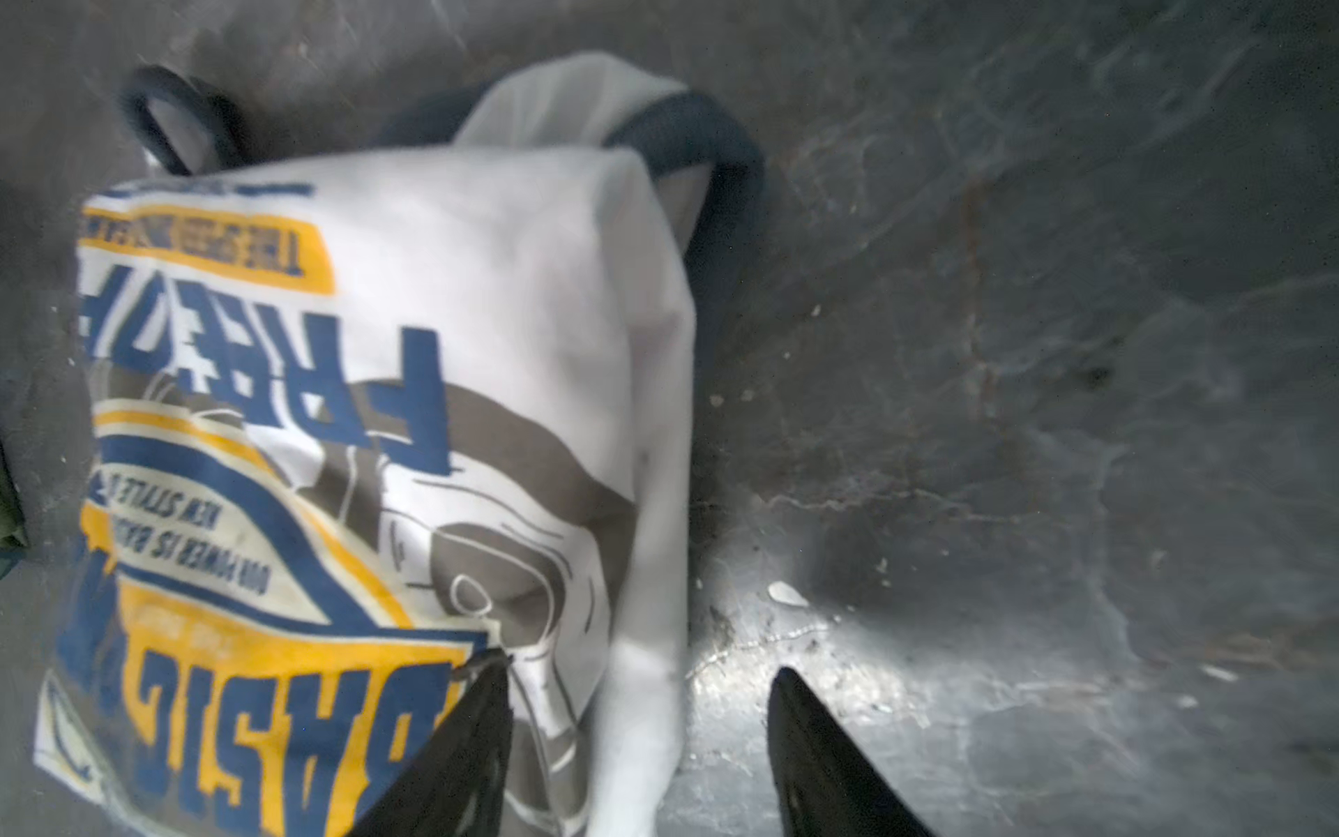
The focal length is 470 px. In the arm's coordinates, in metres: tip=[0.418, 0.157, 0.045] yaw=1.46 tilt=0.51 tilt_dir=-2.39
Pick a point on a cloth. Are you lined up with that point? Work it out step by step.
Cloth: at (388, 341)
Where the gripper would land: (686, 607)
Offset right in the picture ≈ -0.033 m
Offset up in the picture ≈ 0.064 m
Picture right, in the arm's axes = (cos(yaw), sin(yaw)) = (cos(1.46), sin(1.46)) = (0.111, 0.994)
Picture up, in the arm's axes = (-sin(yaw), cos(yaw)) = (-0.994, 0.111)
Move = offset right · picture right + offset up · picture up = -0.033 · (0.111, 0.994) + 0.064 · (-0.994, 0.111) = (-0.067, -0.026) m
Goal = tip + move = (0.418, 0.157) + (-0.067, -0.026) = (0.351, 0.131) m
Distance to move = √((-0.067)² + (-0.026)²) = 0.072 m
Lined up (within 0.02 m)? 0.072 ≥ 0.02, so no
